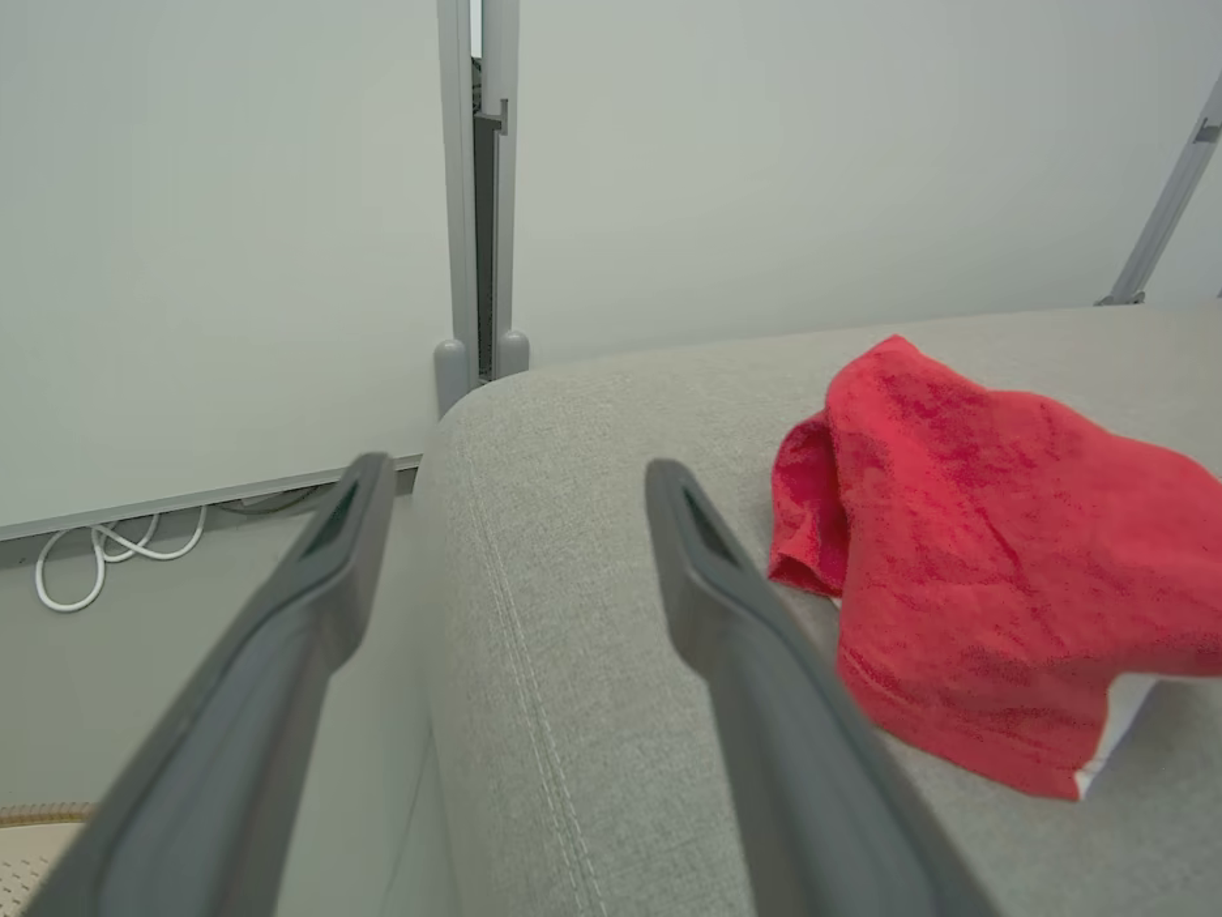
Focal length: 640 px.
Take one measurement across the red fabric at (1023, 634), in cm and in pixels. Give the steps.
Physical size ≈ 12.9 cm
Opposite edges: (967, 768), (1109, 434)
Apparent size = √((1109 − 967)² + (768 − 434)²) = 363 px
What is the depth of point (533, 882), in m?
0.238
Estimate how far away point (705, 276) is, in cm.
82.5
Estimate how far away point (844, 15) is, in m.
0.671
